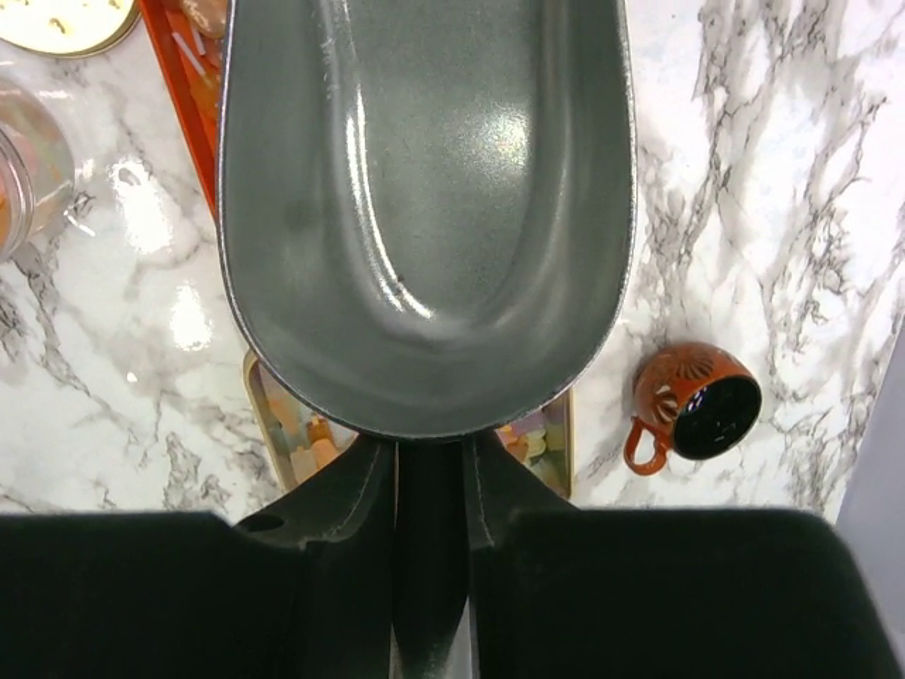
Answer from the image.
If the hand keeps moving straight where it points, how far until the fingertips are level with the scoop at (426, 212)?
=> About 2.8 cm
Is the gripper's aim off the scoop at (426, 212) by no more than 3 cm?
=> Nope
